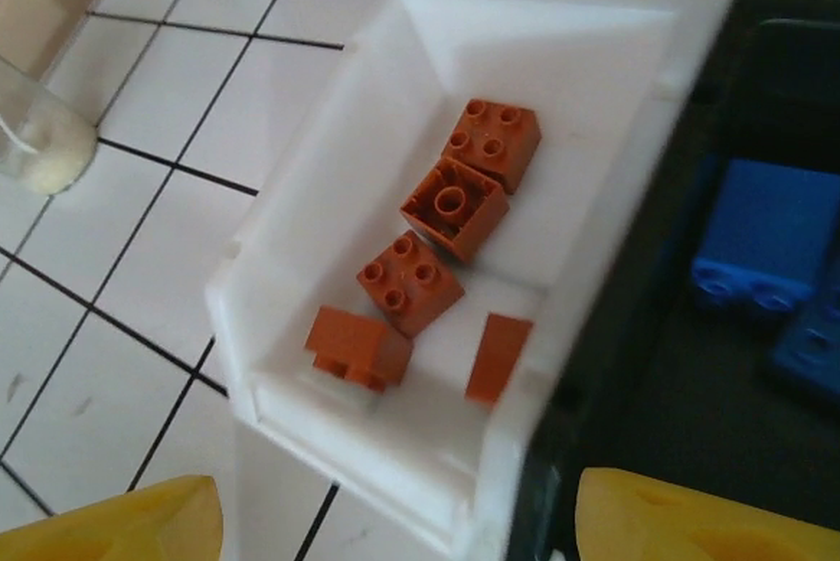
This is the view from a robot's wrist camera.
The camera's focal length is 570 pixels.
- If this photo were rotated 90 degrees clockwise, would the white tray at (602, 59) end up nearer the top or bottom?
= bottom
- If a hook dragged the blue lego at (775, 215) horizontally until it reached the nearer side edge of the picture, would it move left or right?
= right
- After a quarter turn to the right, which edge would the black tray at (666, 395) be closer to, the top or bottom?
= bottom
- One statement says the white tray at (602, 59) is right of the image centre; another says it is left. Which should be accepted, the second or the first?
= the first
